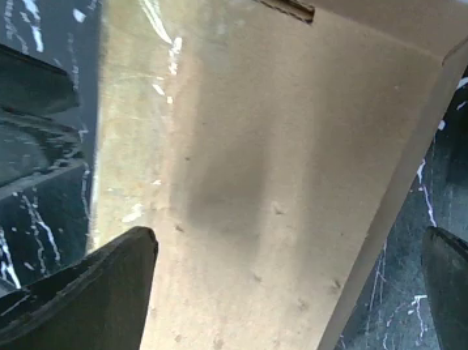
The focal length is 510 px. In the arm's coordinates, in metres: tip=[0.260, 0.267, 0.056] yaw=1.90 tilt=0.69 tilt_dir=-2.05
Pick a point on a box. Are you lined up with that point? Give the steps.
Box: at (279, 77)
Spot straight below the gripper: (290, 241)
Gap right in the picture ~ 0.002 m
Gap up in the picture ~ 0.050 m
Picture right, in the arm's axes = (cos(yaw), sin(yaw)) = (cos(1.90), sin(1.90)) = (-0.323, 0.946)
Picture up, in the arm's axes = (-sin(yaw), cos(yaw)) = (-0.946, -0.323)
Move = gap right * picture right + gap up * picture up = 0.002 * (-0.323, 0.946) + 0.050 * (-0.946, -0.323) = (-0.048, -0.014) m
Goal = tip + move = (0.260, 0.267) + (-0.048, -0.014) = (0.212, 0.253) m
Length of the move = sqrt((-0.048)**2 + (-0.014)**2) = 0.050 m
Lined up (within 0.02 m)? 0.050 >= 0.02, so no
